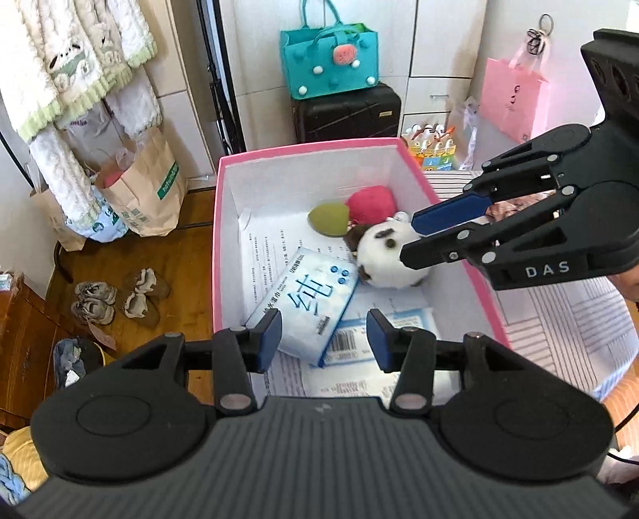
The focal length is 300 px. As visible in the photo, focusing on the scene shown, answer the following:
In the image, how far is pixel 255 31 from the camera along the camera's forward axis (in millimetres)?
760

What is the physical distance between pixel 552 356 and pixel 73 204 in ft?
3.430

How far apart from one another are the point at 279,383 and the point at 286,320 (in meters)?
0.062

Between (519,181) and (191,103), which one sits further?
(191,103)

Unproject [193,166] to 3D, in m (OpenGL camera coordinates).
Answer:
(-0.585, 0.366, -1.236)

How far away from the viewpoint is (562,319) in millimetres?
289

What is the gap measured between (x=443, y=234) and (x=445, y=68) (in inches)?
48.30

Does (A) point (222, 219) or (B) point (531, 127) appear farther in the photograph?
(B) point (531, 127)

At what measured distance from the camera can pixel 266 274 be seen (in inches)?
13.14

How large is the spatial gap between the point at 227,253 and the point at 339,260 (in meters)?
0.120

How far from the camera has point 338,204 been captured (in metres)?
0.352

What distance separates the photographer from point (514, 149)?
0.546 feet

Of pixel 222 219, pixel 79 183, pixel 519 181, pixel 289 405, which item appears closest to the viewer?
pixel 289 405

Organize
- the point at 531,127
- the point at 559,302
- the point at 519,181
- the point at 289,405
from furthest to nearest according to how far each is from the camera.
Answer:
1. the point at 531,127
2. the point at 559,302
3. the point at 519,181
4. the point at 289,405

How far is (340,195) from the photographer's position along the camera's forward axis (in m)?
0.368

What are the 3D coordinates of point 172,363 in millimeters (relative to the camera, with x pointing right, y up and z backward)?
(-43, -34, -74)

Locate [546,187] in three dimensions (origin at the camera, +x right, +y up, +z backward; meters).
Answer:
(0.139, 0.037, -0.143)

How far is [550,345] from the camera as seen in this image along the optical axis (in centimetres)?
27.1

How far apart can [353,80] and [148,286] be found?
1.031 meters

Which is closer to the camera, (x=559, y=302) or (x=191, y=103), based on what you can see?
(x=559, y=302)

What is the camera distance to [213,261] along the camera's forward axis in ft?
0.721

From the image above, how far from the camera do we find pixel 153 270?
103.2 centimetres

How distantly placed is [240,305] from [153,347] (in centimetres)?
20.9
